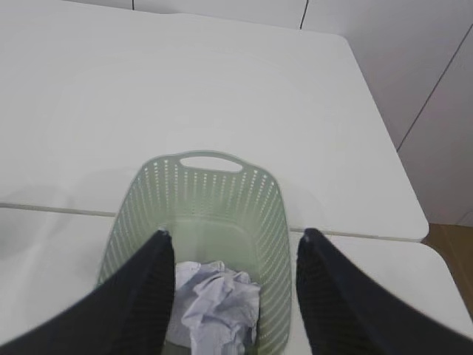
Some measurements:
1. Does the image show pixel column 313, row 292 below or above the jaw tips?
below
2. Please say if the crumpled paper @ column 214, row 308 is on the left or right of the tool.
left
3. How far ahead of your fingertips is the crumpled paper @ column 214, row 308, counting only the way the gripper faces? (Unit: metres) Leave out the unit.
0.120
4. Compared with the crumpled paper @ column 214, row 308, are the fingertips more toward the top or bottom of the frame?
top
